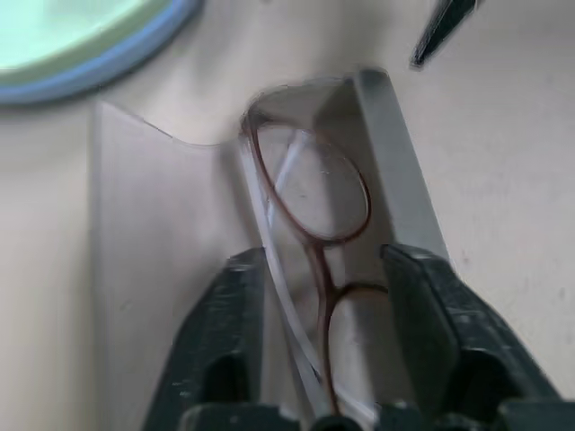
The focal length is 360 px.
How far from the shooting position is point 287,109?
0.159 metres

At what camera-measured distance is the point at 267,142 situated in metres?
0.154

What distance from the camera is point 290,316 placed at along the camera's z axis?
134 mm

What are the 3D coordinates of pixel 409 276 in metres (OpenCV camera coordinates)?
(0.028, 0.014, 0.082)

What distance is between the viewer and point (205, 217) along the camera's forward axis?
5.81 inches

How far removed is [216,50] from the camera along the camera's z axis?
0.180m

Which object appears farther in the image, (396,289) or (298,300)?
(298,300)

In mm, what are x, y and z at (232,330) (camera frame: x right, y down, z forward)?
(-11, 22, 67)

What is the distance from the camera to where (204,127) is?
0.163 meters

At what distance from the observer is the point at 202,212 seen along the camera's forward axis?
14.8 cm

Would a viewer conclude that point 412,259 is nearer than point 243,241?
Yes

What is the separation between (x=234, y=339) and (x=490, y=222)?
120mm

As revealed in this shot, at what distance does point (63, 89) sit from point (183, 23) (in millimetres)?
70

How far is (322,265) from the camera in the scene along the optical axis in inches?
5.48

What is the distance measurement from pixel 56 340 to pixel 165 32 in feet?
0.491

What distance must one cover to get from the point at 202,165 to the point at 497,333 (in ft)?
0.404

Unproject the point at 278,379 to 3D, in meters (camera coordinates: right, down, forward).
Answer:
(-0.004, 0.059, 0.128)

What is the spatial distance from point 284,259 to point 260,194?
0.028 metres

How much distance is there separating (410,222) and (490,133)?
0.213 feet

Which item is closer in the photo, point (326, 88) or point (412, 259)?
point (412, 259)

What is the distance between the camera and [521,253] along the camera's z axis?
136 millimetres
